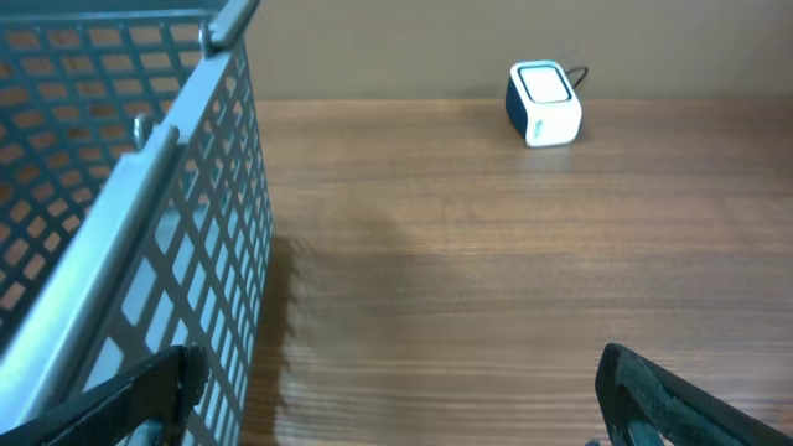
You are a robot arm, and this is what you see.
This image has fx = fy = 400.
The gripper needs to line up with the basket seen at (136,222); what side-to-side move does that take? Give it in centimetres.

With respect to the gripper tips, the lateral displacement of the basket seen at (136,222) is 8.6 centimetres left.

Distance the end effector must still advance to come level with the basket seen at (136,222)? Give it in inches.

Along the tool axis, the basket seen at (136,222) sits beyond the tool tip by 1.9 inches.

